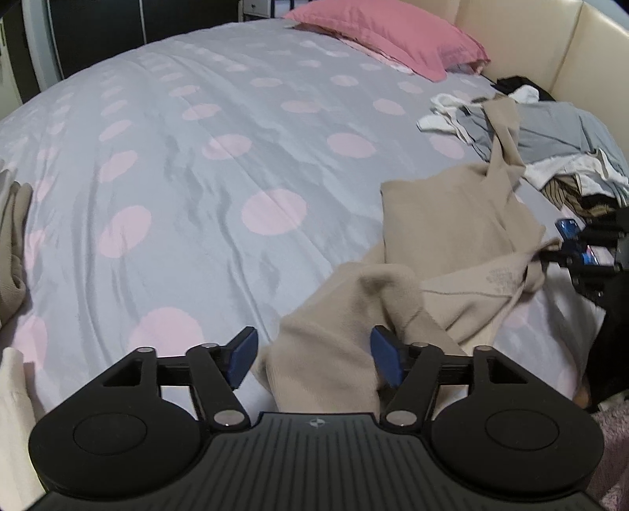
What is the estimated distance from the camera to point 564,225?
35.7 centimetres

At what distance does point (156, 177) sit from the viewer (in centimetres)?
34.0

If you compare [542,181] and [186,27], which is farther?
[186,27]

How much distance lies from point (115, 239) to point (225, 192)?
0.470ft

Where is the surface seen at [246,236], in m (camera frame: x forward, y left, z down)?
(0.294, 0.071, -0.026)

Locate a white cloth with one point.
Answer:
(11, 414)

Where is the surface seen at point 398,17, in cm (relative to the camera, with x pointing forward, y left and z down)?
(73.3, -28.6, -85.5)

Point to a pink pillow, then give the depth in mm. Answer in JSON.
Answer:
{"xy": [393, 35], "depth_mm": 730}

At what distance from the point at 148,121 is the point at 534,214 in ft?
2.28

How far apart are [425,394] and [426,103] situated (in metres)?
0.67

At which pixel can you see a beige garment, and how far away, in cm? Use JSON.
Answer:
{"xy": [452, 219], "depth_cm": 30.5}

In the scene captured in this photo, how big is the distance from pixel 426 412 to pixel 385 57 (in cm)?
99.7

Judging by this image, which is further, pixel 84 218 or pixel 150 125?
pixel 150 125

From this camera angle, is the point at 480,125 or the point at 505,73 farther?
the point at 505,73

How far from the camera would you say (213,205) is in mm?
316

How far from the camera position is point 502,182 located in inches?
13.65

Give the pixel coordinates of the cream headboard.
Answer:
(530,39)

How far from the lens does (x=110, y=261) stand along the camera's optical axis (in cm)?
25.8

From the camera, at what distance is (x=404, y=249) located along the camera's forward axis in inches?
11.02

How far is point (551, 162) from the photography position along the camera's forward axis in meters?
0.40

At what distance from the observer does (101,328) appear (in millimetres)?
216
